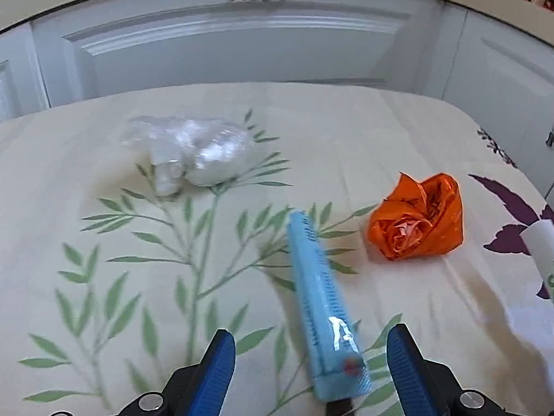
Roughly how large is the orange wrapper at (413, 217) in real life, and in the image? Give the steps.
True size ≈ 3.9 cm
Opposite edges: (413, 179), (415, 258)
Size in the image = sqrt((415 - 413)^2 + (258 - 179)^2) = 79 px
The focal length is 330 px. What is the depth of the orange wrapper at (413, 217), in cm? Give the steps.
Distance = focal length * true size / size in the image = 330 * 3.9 / 79 = 16.3 cm
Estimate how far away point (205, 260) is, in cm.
15.9
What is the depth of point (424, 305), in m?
0.154
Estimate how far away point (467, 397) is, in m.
0.075
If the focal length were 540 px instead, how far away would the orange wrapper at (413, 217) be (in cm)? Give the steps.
Distance = focal length * true size / size in the image = 540 * 3.9 / 79 = 26.7 cm
